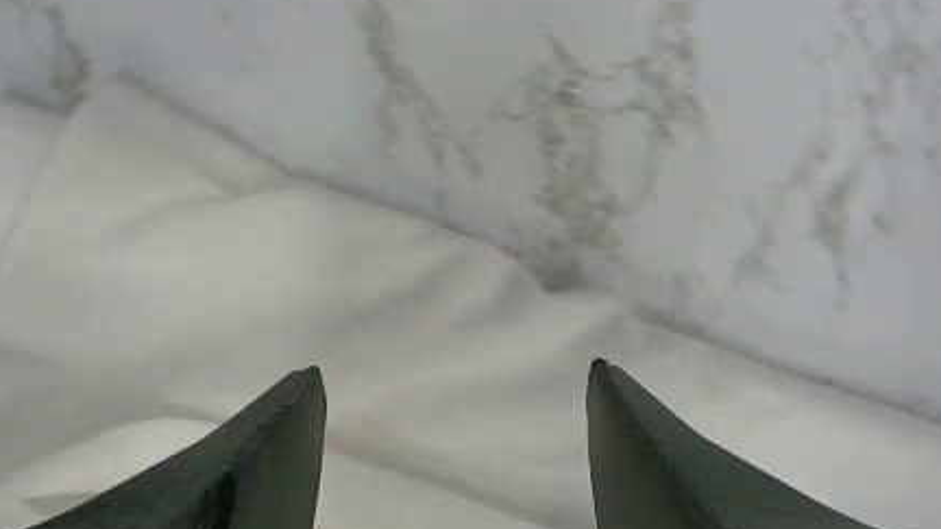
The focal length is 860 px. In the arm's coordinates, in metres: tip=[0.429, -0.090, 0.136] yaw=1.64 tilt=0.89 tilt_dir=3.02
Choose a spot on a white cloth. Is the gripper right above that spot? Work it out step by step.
White cloth: at (170, 271)
Spot straight below the gripper: (366, 337)
Gap right in the picture ≈ -0.060 m
Gap up in the picture ≈ 0.022 m
Picture right, in the arm's axes = (cos(yaw), sin(yaw)) = (cos(1.64), sin(1.64)) = (-0.069, 0.998)
Picture up, in the arm's axes = (-sin(yaw), cos(yaw)) = (-0.998, -0.069)
Move = gap right × picture right + gap up × picture up = -0.060 × (-0.069, 0.998) + 0.022 × (-0.998, -0.069) = (-0.018, -0.061) m
Goal = tip + move = (0.429, -0.090) + (-0.018, -0.061) = (0.411, -0.151) m
Length of the move = √((-0.018)² + (-0.061)²) = 0.064 m
Lined up (within 0.02 m)? 0.064 ≥ 0.02, so no
